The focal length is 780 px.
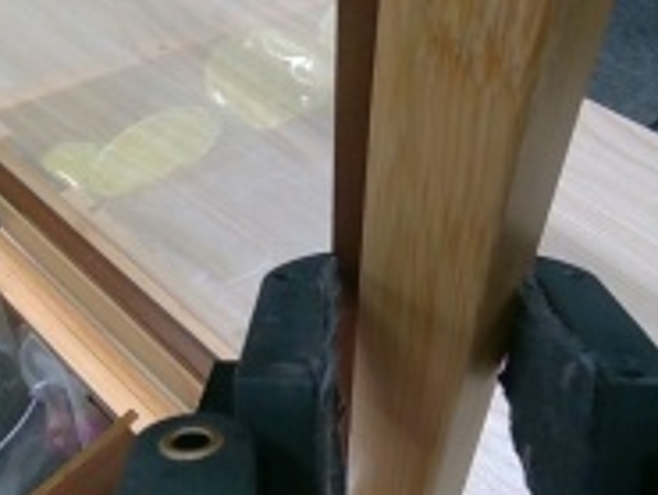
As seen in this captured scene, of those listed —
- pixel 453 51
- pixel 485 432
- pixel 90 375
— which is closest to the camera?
pixel 453 51

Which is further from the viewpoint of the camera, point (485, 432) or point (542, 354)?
point (485, 432)

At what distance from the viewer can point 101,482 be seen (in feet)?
0.627

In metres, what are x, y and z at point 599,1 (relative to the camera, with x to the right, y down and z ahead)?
(0.025, -0.023, 0.071)

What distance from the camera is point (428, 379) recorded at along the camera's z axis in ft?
0.333

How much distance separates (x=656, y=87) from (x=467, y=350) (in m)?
1.363

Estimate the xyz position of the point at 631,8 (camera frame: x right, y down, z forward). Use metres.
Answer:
(0.571, -0.449, 1.445)

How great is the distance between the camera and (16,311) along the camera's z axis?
0.217 meters

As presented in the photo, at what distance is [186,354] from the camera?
19.5 centimetres

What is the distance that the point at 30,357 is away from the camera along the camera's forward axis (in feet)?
0.699

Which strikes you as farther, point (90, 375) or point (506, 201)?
point (90, 375)

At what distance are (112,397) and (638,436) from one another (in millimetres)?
152

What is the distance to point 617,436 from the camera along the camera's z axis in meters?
0.073

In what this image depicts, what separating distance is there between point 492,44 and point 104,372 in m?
0.158

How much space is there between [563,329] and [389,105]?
0.031 m

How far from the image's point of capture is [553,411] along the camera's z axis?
8.4 cm

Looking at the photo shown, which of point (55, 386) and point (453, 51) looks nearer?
point (453, 51)

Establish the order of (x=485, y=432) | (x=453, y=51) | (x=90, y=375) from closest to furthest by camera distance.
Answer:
1. (x=453, y=51)
2. (x=90, y=375)
3. (x=485, y=432)

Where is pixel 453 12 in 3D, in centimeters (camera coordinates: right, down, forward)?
(1.2, -2.2, 7.2)

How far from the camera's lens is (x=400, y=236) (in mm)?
90

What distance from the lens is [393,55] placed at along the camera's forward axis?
0.254ft

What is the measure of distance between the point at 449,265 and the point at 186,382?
0.118 metres

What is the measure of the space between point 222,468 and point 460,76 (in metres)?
0.042
